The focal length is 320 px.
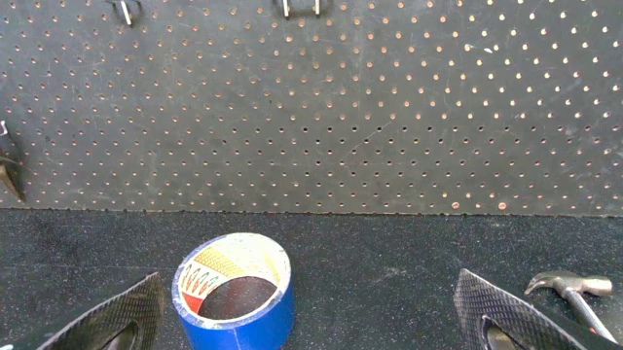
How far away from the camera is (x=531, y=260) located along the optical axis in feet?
0.994

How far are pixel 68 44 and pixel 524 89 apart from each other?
17.82 inches

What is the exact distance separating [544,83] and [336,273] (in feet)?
0.875

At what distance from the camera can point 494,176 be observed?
1.122ft

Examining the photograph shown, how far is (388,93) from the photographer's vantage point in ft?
1.031

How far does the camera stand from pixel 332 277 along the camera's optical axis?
11.67 inches

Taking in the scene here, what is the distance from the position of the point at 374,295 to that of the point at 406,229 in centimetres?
9.7

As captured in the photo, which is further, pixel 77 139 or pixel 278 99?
pixel 77 139

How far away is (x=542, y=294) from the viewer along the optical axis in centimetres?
27.1

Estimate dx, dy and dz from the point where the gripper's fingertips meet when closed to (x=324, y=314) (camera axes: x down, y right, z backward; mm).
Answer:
(83, 12, -164)

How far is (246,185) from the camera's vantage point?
1.220 feet

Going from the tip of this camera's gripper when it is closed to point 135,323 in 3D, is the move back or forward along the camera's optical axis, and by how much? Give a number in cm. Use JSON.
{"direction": "back", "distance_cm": 1.7}

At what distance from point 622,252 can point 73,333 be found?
1.401 ft

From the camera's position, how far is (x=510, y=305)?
0.076 metres

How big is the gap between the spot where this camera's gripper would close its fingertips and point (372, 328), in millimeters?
182

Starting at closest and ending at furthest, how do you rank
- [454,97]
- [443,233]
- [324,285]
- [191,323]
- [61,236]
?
[191,323] < [324,285] < [454,97] < [443,233] < [61,236]

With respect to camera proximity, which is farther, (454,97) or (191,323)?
(454,97)

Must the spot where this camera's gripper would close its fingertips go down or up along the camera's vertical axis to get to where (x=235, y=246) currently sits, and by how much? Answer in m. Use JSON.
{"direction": "down", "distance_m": 0.029}

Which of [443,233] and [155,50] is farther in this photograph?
[443,233]

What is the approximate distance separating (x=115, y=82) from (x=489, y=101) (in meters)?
0.381

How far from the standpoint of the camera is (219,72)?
320mm

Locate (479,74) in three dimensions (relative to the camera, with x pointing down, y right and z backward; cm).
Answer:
(-9.8, 16.1, -30.0)

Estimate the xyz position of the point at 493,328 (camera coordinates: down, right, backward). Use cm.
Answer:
(3.8, 4.7, -8.0)

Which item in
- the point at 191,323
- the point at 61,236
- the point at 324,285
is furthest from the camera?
the point at 61,236

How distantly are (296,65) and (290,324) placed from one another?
23.3 cm

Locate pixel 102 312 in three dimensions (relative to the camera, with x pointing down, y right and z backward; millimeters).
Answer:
(31, -47, -72)

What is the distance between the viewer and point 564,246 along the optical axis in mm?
316
